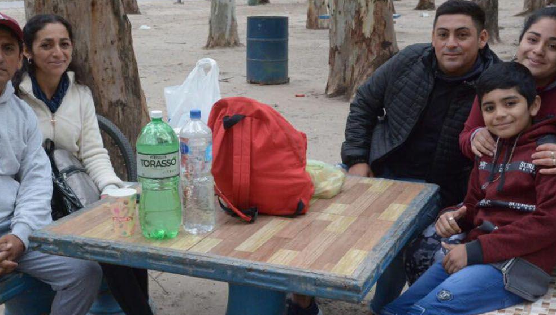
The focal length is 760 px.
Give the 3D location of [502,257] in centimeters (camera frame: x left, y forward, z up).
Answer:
(-76, 254, -34)

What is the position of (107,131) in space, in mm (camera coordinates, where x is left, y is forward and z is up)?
(847, 3775, 127)

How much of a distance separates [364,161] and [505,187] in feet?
3.45

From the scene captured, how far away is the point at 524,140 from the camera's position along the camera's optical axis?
268cm

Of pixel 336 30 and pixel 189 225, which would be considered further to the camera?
pixel 336 30

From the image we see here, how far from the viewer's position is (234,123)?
2.66 metres

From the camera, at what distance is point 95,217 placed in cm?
280

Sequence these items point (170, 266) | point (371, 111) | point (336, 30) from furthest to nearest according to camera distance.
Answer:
point (336, 30) > point (371, 111) > point (170, 266)

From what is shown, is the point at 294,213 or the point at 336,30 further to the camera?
the point at 336,30

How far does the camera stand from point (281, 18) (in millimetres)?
11173

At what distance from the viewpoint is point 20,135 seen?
3049 mm

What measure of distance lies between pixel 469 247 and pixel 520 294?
0.23 meters

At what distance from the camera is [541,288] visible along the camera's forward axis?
2.55 m

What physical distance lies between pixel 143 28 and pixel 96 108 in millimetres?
16754

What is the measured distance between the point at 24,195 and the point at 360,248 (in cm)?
139

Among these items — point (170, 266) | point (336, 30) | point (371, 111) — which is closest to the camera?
point (170, 266)

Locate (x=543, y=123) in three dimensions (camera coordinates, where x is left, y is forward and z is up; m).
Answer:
(-0.94, 2.66, 0.12)

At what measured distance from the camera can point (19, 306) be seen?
3136 millimetres

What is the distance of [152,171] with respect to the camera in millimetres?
2574

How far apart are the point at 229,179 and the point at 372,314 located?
48.0 inches

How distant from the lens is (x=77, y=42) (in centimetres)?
434

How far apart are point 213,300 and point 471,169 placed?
5.40ft
